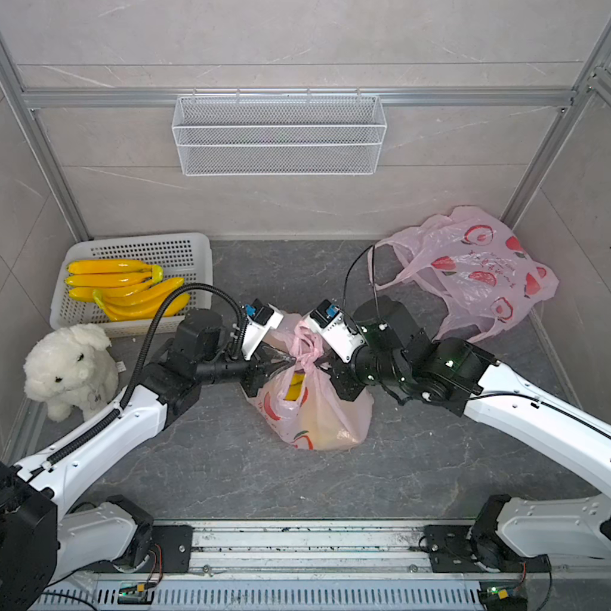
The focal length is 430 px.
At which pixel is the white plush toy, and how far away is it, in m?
(70, 369), 0.777 m
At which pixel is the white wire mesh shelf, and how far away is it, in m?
(223, 145), 1.012 m
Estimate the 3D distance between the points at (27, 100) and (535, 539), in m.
1.19
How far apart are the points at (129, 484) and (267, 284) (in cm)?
54.9
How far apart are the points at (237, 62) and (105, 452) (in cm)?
76.7
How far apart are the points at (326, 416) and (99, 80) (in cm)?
81.8
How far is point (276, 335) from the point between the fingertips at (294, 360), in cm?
6.5
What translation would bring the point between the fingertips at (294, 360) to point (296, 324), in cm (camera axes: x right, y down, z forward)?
0.0, -7.2, -7.5
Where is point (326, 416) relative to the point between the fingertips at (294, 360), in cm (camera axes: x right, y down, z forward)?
5.6, 10.0, 0.7
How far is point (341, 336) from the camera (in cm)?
64.9
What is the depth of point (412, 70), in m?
0.90
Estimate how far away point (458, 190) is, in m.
1.15
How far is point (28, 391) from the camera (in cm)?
76.6
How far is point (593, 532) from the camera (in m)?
0.49
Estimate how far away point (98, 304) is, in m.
0.96
